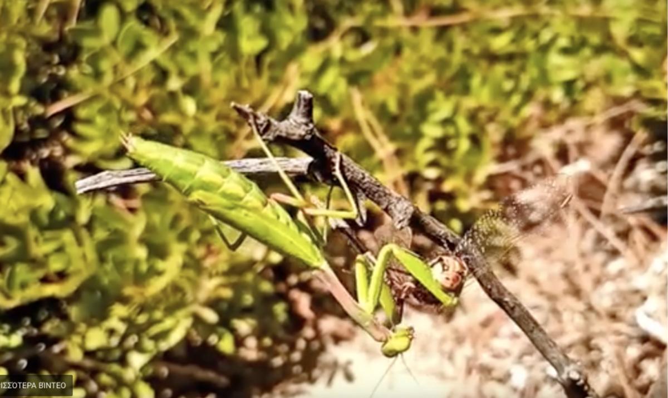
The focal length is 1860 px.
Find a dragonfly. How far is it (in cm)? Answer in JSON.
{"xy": [475, 241], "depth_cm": 39.0}
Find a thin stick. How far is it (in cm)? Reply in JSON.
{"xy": [149, 175], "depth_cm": 36.7}
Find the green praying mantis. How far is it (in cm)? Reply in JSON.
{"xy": [298, 232], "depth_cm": 36.3}
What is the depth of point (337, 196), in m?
0.37
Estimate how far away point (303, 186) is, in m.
0.37
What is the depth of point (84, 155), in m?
0.40
